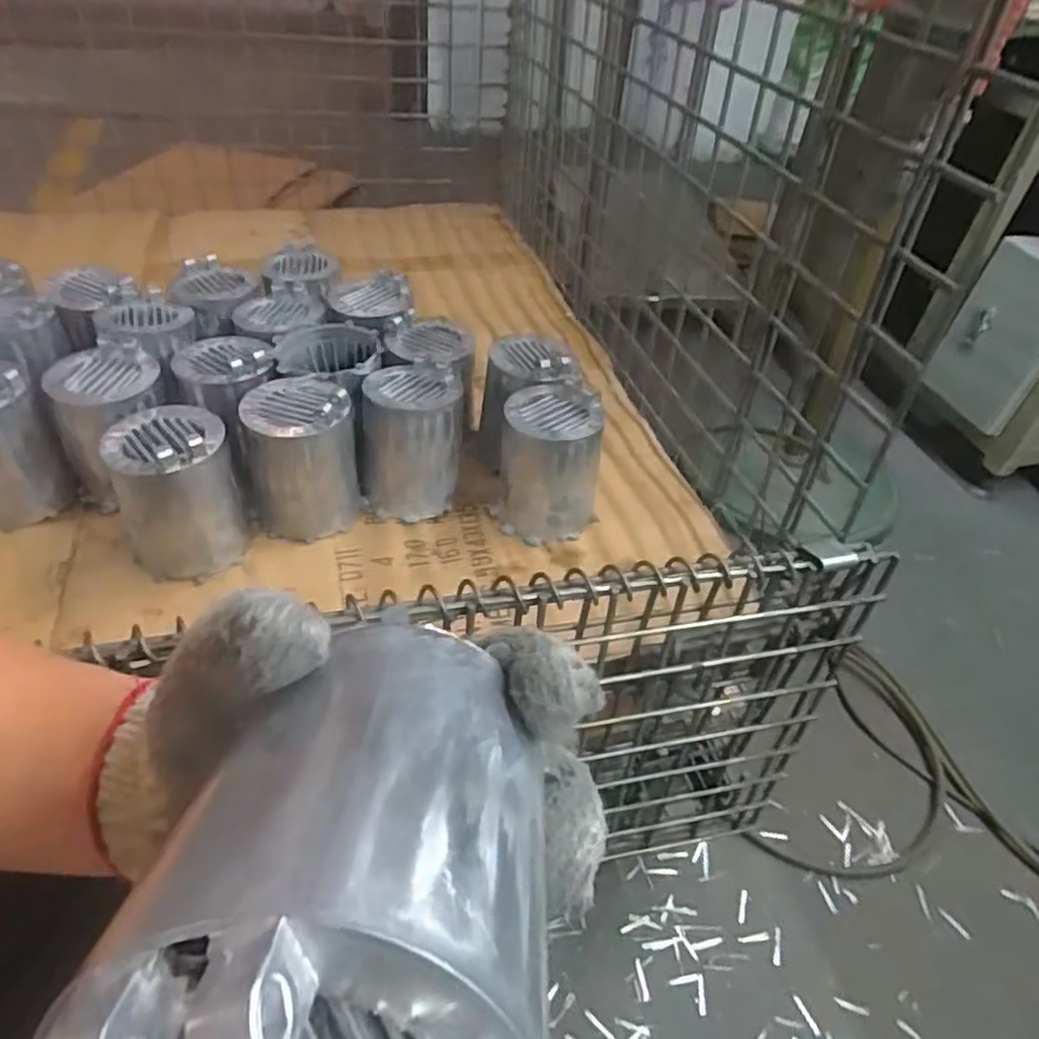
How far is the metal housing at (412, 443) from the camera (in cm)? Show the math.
Edge pixels: (412, 365), (412, 523)
Real size ~ 14.7 cm
Size in pixels = 523 - 365 = 158 px
Focal length ~ 710 px
Depth = focal length * real size / size in pixels = 710 * 14.7 / 158 = 66.1 cm
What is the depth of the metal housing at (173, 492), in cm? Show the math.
Edge pixels: (152, 407), (201, 581)
Real size ~ 14.6 cm
Size in pixels = sqrt((201 - 152)**2 + (581 - 407)**2) = 181 px
Depth = focal length * real size / size in pixels = 710 * 14.6 / 181 = 57.3 cm
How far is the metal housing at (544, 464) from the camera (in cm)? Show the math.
Edge pixels: (555, 383), (544, 545)
Real size ~ 14.7 cm
Size in pixels = sqrt((555 - 544)**2 + (545 - 383)**2) = 162 px
Depth = focal length * real size / size in pixels = 710 * 14.7 / 162 = 64.4 cm
